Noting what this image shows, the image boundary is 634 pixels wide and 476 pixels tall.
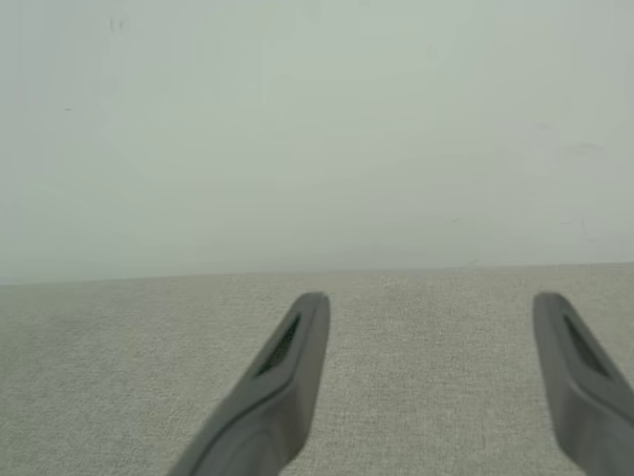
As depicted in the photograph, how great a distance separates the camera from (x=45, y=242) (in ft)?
2.753

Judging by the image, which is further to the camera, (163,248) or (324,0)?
(163,248)

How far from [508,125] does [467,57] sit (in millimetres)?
92

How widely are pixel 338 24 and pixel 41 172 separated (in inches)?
18.17

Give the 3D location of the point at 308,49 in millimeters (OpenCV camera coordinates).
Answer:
(-7, -218, 628)

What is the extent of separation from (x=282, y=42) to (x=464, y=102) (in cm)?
22.2

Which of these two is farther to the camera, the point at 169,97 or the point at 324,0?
the point at 169,97

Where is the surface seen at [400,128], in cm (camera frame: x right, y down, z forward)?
(10.3, -13.4, 63.4)

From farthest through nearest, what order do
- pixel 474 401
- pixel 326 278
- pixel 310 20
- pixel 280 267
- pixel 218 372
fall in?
1. pixel 280 267
2. pixel 310 20
3. pixel 326 278
4. pixel 218 372
5. pixel 474 401

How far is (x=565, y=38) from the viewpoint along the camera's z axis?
0.545 metres

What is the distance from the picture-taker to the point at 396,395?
0.334m

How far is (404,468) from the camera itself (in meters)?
0.278

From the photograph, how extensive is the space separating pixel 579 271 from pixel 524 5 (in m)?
0.301

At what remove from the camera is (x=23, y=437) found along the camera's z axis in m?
0.376

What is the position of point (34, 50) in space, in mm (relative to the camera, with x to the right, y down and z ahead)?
(-340, -227, 718)

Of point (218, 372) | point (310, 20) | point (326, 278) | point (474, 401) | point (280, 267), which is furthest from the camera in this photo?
point (280, 267)

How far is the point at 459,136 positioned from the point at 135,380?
438 millimetres

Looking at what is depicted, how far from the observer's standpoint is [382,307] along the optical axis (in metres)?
0.445

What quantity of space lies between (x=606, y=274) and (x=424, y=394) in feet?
0.783

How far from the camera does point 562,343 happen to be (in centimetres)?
8.3

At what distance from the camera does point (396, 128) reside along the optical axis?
0.636 m

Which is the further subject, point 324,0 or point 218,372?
point 324,0

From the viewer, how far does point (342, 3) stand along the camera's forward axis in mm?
597
